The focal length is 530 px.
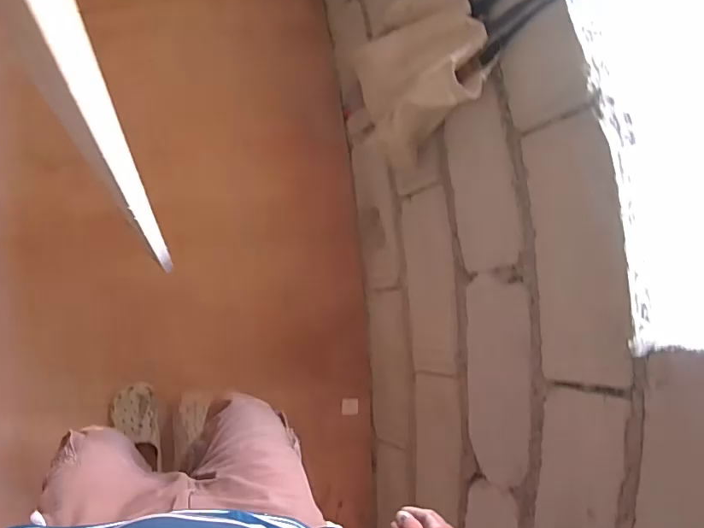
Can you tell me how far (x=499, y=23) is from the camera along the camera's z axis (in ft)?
2.79

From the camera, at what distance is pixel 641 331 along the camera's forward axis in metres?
0.67

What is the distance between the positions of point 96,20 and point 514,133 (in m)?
1.13

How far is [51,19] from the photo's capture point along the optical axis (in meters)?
0.19

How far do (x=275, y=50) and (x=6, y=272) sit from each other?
3.129ft

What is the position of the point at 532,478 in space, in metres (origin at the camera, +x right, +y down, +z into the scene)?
(0.342, 0.360, 0.852)

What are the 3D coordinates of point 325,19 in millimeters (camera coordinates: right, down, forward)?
(-41, -771, 1536)

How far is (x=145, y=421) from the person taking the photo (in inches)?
44.77

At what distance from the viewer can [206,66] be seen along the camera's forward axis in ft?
4.49

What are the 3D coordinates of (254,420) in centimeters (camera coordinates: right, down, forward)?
(-14.2, 23.3, 75.2)

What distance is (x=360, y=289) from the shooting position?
146.6 cm

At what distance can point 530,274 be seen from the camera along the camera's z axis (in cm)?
88.2

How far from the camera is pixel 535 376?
0.86 m

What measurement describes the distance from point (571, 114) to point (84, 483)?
35.35 inches

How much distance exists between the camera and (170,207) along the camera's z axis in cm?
132.2
